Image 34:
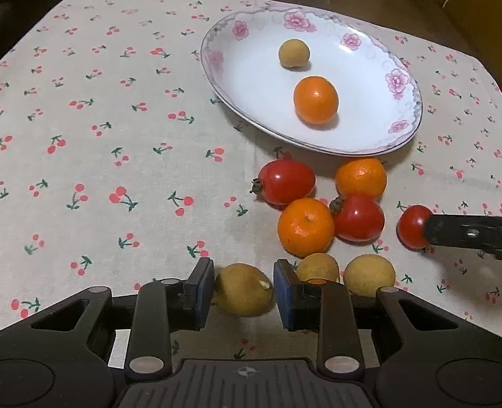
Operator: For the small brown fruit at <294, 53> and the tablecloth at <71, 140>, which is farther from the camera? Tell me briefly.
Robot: Farther: the small brown fruit
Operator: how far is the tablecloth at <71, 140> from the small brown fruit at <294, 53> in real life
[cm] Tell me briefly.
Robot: Around 19.2 cm, point to point.
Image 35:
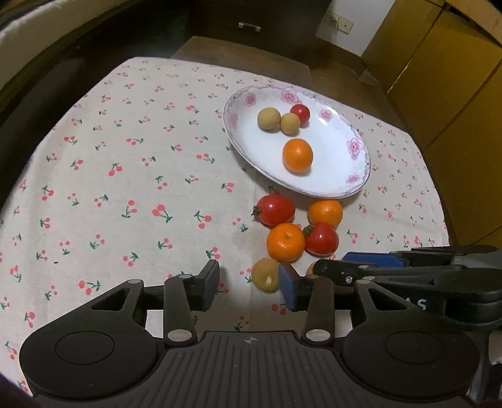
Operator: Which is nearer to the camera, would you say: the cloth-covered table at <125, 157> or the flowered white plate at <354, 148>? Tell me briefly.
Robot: Going with the cloth-covered table.
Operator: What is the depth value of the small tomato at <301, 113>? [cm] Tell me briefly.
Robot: 28.3 cm.
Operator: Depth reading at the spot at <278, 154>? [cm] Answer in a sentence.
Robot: It's 26.1 cm away.
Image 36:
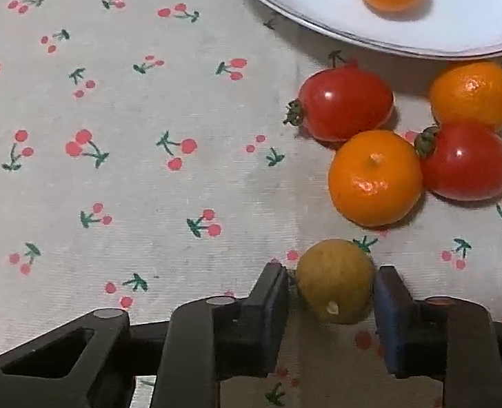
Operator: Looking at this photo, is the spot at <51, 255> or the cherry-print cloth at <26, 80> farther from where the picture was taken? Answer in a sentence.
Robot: The cherry-print cloth at <26, 80>, it's more distant.
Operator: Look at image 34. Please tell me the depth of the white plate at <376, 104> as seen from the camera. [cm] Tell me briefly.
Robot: Approximately 26.7 cm.
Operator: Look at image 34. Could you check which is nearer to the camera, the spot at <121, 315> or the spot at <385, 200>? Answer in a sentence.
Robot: The spot at <121, 315> is nearer the lens.
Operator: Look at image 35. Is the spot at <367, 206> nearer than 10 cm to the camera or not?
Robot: No
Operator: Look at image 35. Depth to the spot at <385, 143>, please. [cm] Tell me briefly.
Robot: Depth: 35.7 cm.
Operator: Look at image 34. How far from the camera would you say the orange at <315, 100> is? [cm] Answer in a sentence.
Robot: It's about 22.4 cm away.
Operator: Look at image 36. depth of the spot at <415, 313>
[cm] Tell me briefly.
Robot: Roughly 11.1 cm from the viewpoint.
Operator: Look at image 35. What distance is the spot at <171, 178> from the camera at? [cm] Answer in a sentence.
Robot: It's roughly 21.4 cm from the lens.
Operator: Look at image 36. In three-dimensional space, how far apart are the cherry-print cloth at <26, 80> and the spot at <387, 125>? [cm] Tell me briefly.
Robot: roughly 15.7 cm
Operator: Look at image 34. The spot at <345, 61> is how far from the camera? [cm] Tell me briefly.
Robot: Looks like 29.2 cm.
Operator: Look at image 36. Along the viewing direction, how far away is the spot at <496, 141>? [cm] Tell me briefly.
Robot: Depth: 17.2 cm.
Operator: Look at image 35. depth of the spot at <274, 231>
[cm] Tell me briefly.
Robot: Looks like 19.8 cm.
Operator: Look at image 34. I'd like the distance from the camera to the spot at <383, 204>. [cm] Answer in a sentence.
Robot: It's 22.7 cm away.
